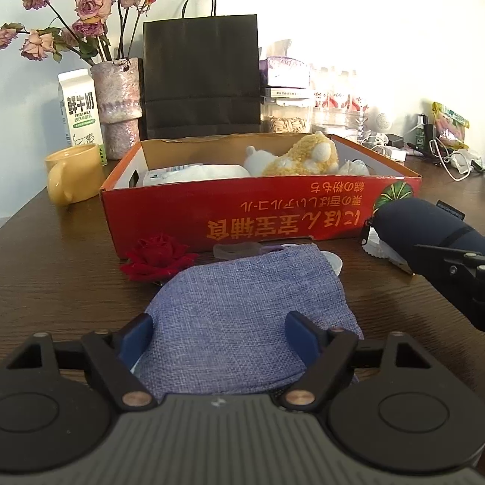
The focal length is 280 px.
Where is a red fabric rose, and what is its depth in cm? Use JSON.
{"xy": [156, 257], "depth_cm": 20.4}
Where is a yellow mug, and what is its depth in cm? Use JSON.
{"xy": [72, 175], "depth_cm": 36.3}
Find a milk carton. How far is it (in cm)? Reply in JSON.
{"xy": [80, 108], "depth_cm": 47.5}
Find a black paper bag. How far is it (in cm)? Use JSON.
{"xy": [201, 75], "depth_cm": 51.3}
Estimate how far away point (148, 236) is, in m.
0.239
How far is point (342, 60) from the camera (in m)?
0.576
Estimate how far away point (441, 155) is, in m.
0.601
